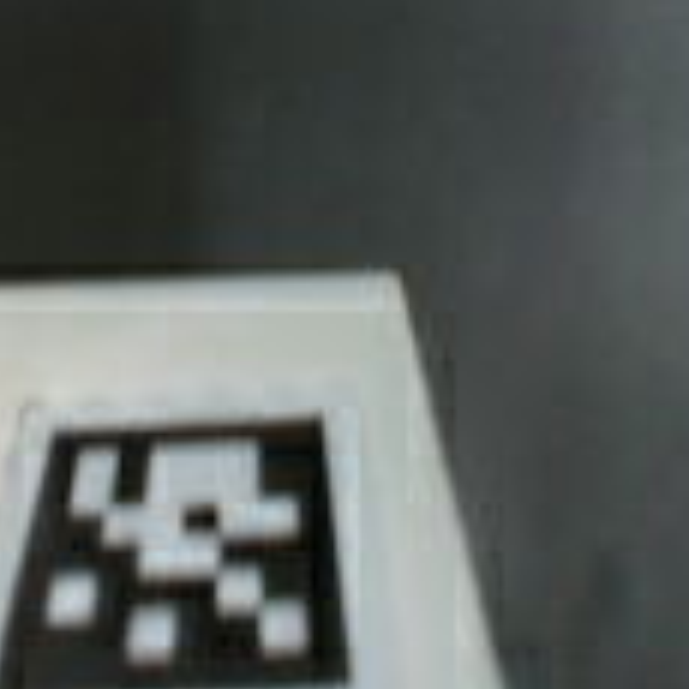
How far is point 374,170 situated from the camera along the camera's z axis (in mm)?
121

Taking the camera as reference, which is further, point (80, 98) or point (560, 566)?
point (560, 566)

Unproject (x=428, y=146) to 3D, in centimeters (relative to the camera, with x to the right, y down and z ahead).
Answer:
(1.1, -1.4, 12.1)

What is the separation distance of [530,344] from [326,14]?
0.037m

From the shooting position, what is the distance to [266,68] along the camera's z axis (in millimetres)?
117

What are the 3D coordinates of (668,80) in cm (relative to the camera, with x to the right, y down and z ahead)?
(4.1, -1.9, 12.2)

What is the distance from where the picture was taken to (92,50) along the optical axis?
11.5 cm

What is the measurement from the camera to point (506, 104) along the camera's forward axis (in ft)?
0.396

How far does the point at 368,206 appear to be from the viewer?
12.2 cm

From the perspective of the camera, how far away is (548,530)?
135 mm

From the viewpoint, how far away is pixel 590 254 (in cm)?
12.6

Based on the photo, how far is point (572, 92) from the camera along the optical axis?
0.397 feet

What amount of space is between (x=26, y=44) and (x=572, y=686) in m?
0.090

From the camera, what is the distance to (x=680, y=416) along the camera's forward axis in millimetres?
132

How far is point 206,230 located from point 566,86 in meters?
0.047

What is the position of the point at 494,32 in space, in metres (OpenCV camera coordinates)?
(0.019, -0.022, 0.118)

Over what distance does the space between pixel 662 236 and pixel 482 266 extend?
0.023 meters
